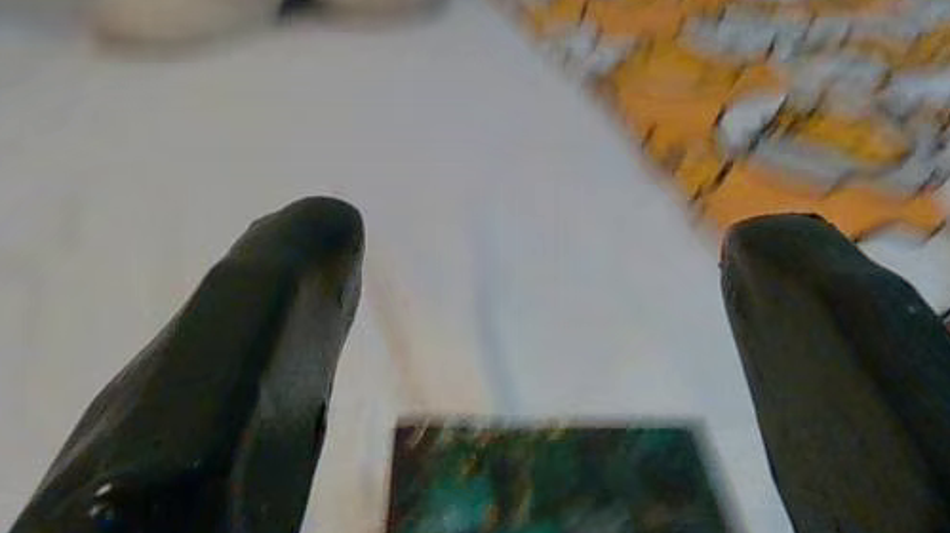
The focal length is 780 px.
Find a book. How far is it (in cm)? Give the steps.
Location: (539, 516)
Edges: (389, 515), (724, 515)
Size in the image = 724 - 389 = 335 px
True size ≈ 13.7 cm
Distance from the camera = focal length * true size / size in the image = 780 * 13.7 / 335 = 31.9 cm
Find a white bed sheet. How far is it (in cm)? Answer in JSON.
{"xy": [58, 191], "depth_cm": 63.1}
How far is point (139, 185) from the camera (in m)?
0.633
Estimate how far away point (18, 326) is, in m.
0.475
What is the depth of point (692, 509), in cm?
32.3
